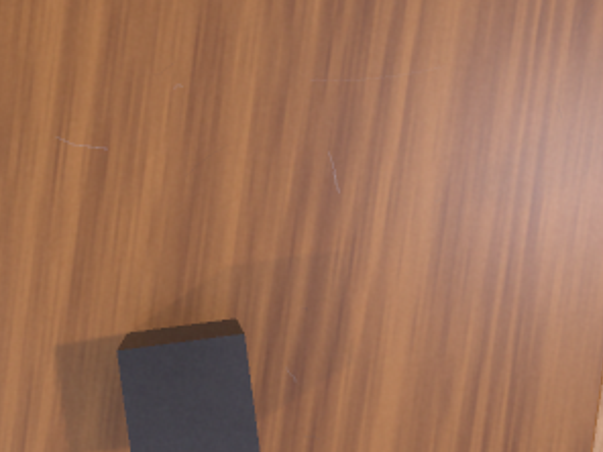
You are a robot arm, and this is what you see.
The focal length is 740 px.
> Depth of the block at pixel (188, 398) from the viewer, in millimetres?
~231 mm.
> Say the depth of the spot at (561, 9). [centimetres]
~29.4 cm.
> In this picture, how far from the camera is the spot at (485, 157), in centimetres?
~29.0 cm.
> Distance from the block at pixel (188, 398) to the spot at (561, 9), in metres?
~0.198 m.
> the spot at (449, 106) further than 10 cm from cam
Yes.
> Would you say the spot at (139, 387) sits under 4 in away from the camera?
No.
